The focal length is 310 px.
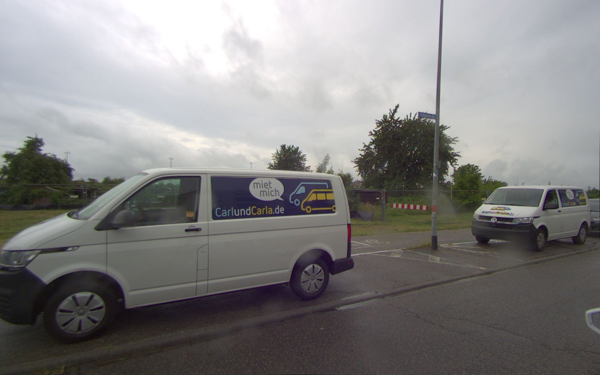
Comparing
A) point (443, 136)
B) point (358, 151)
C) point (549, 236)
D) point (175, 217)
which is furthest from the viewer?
point (358, 151)

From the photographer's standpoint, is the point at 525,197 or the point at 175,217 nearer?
the point at 175,217

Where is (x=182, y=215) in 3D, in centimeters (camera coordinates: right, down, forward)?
(-152, 31, 392)

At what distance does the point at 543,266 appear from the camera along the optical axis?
699 centimetres

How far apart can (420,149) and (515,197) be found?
26.0 meters

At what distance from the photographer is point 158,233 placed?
3.70 meters

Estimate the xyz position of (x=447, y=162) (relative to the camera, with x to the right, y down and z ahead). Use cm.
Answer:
(1912, -341, 4057)

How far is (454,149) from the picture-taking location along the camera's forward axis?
133 ft

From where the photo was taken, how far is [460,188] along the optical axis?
29.5m

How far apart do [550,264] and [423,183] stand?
1201 inches

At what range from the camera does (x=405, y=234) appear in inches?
443

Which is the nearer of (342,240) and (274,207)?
(274,207)

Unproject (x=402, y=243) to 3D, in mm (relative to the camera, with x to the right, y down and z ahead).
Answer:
(3052, 1562, 9368)

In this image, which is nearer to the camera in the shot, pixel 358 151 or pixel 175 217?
pixel 175 217

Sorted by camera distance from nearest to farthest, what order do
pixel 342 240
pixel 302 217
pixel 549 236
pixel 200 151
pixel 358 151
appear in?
pixel 200 151, pixel 302 217, pixel 342 240, pixel 549 236, pixel 358 151

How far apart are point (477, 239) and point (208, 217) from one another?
9988 millimetres

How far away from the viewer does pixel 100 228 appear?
3.45 m

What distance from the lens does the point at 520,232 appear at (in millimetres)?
9140

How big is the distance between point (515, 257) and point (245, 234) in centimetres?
726

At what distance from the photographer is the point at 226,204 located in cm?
415

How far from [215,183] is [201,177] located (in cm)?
19

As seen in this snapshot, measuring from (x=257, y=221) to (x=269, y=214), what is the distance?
0.65 feet

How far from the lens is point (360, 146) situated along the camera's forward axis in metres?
43.4
